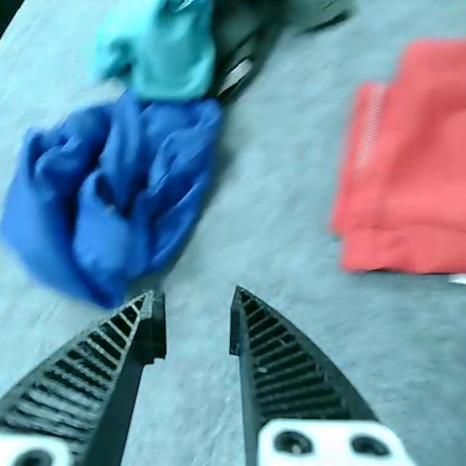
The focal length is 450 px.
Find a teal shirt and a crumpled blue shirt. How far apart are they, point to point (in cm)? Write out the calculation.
Teal shirt: pixel (162, 47), depth ≈ 31.3 cm
Crumpled blue shirt: pixel (112, 201), depth ≈ 29.8 cm
Gap in the image plane ≈ 11.3 cm
Depth gap = 31.3 - 29.8 = 1.5 cm
Straight-line distance = sqrt(gap in the image plane^2 + depth gap^2) = sqrt(11.3^2 + 1.5^2) = 11.4 cm
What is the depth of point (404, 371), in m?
0.23
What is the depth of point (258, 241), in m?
0.30
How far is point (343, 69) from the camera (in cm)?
31.9
